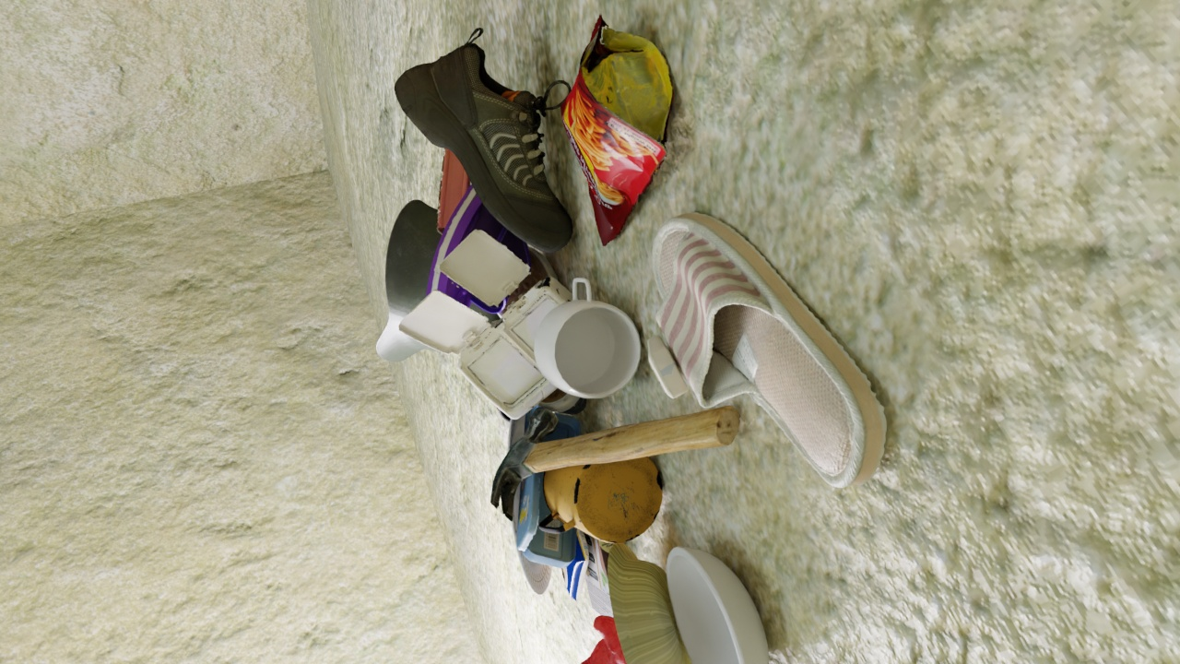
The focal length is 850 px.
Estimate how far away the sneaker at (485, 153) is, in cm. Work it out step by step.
Edge pixels: (416, 66), (568, 244)
Physical size across the line of sight ≈ 24.1 cm
Size in the image = √((568 − 416)² + (244 − 66)²) = 234 px
Distance = focal length × physical size ÷ size in the image = 850 × 24.1 ÷ 234 = 87.5 cm
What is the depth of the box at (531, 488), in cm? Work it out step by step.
Edge pixels: (555, 412), (552, 566)
Physical size across the line of sight ≈ 17.8 cm
Size in the image = √((555 − 552)² + (566 − 412)²) = 154 px
Distance = focal length × physical size ÷ size in the image = 850 × 17.8 ÷ 154 = 98.2 cm
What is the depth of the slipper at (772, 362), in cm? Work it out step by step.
Edge pixels: (656, 234), (868, 478)
Physical size across the line of sight ≈ 22.3 cm
Size in the image = √((868 − 656)² + (478 − 234)²) = 323 px
Distance = focal length × physical size ÷ size in the image = 850 × 22.3 ÷ 323 = 58.7 cm
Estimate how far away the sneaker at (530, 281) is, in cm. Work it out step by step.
Edge pixels: (530, 250), (570, 413)
Physical size across the line of sight ≈ 20.0 cm
Size in the image = √((570 − 530)² + (413 − 250)²) = 168 px
Distance = focal length × physical size ÷ size in the image = 850 × 20.0 ÷ 168 = 101.2 cm
